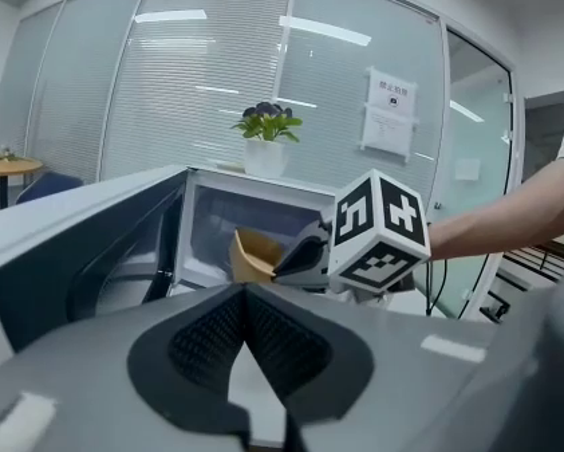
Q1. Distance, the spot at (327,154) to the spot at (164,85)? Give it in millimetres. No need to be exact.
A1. ~1065 millimeters

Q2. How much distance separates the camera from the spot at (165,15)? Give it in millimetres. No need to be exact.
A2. It's roughly 729 millimeters from the lens.

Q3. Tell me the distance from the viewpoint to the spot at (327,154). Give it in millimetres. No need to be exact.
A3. Somewhere near 1077 millimeters.

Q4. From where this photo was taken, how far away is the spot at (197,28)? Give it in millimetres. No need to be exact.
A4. Looks like 795 millimeters.

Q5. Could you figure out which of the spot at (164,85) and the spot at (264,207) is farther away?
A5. My answer is the spot at (164,85).

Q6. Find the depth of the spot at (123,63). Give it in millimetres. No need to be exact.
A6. I'd estimate 796 millimeters.

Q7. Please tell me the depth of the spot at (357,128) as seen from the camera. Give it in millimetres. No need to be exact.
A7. 1043 millimeters from the camera.

